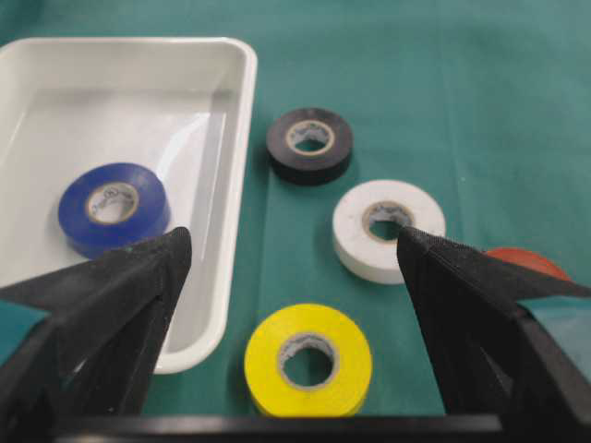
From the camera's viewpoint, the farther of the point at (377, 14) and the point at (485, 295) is the point at (377, 14).
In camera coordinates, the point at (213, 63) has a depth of 50cm.
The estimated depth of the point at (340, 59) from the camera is 53cm.
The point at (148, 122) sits 49cm from the camera.
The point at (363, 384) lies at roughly 33cm from the camera.
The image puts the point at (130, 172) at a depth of 43cm.
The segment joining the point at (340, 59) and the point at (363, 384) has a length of 31cm.
